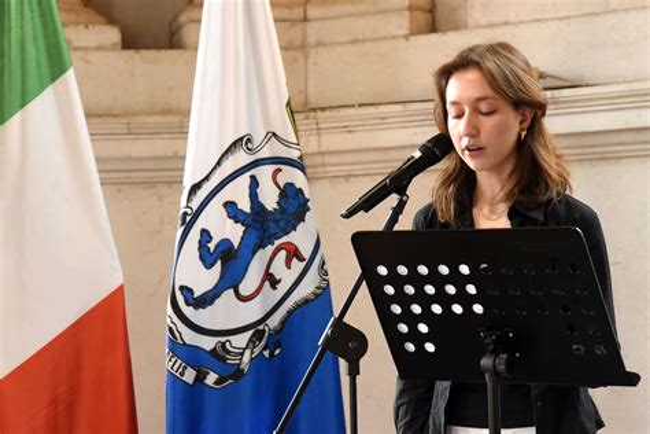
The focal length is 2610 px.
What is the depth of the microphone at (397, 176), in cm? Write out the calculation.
Opposite edges: (349, 218), (447, 135)
Physical span across the view ~ 28.2 cm
Span in pixels = sqrt((447 - 349)**2 + (218 - 135)**2) = 128 px
Depth = focal length * physical span / span in pixels = 2610 * 28.2 / 128 = 575.0 cm
